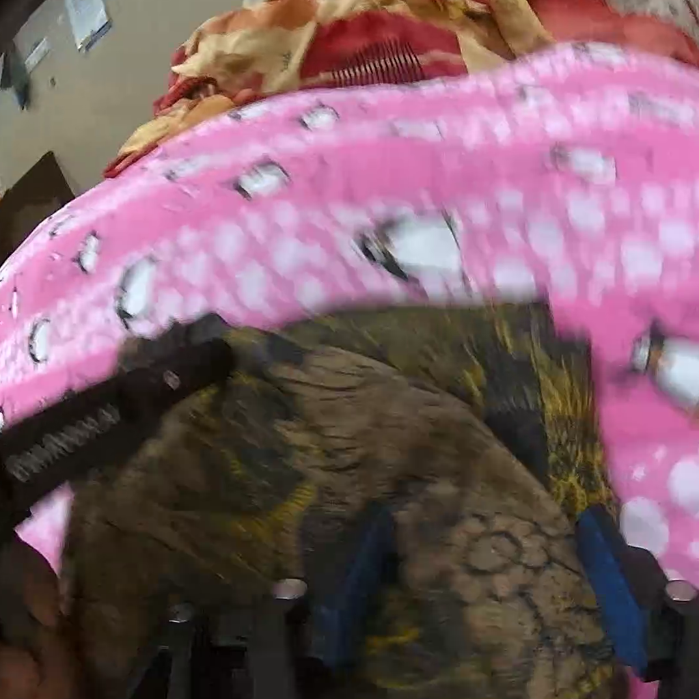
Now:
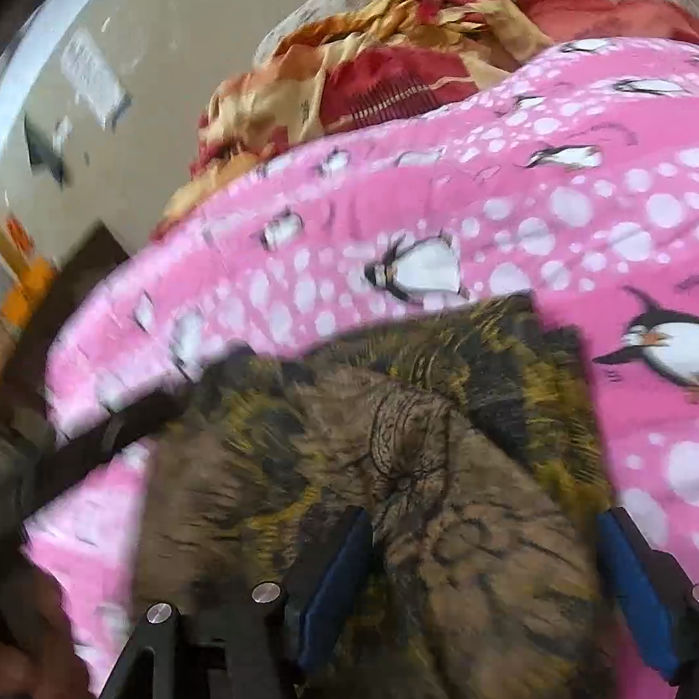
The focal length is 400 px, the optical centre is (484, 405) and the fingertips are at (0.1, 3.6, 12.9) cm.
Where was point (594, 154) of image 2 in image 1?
[610, 166]
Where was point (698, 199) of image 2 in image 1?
out of view
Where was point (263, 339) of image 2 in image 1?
[229, 300]
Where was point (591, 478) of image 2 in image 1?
[598, 488]
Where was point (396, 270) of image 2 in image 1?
[392, 245]
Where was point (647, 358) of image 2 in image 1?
[653, 377]
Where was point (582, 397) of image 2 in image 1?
[592, 408]
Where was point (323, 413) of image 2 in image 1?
[319, 404]
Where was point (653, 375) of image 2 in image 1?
[658, 394]
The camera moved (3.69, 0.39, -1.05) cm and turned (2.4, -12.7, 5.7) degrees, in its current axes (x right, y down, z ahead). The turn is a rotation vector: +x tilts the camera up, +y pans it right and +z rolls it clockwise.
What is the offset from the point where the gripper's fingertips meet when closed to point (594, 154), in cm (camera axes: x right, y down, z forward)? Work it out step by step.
Same point in image 1: (610, 166)
Lens distortion: significant, but it mostly cancels in the depth
Without the rotation = (610, 166) rotated by (-2.4, 12.7, -5.7) degrees = (685, 151)
Disparity in x = 685 - 594 = 91 px
Pixels from centre = 685 - 484 = 201 px
Depth = (focal length × move right - pixels from centre × move ahead) / disparity = (400 × 3.69 - 201 × (-1.05)) / 91 = (1476 - (-211.05)) / 91 = 1687.05 / 91 = 18.5 cm
Right of the camera ≈ 6.2 cm
Down from the camera ≈ -14.0 cm
Offset = (right, down, depth) - fingertips = (6.2, -14.0, 18.5) - (0.1, 3.6, 12.9) = (6.1, -17.6, 5.6) cm
Between the fingers? no
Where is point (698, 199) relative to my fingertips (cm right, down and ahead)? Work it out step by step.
Same point in image 1: out of view, so can't triangulate
Depth ≈ 15.2 cm
Right of the camera ≈ 10.1 cm
Down from the camera ≈ -9.8 cm
Offset = (right, down, depth) - fingertips = (10.1, -9.8, 15.2) - (0.1, 3.6, 12.9) = (10.0, -13.4, 2.3) cm
Between the fingers? no
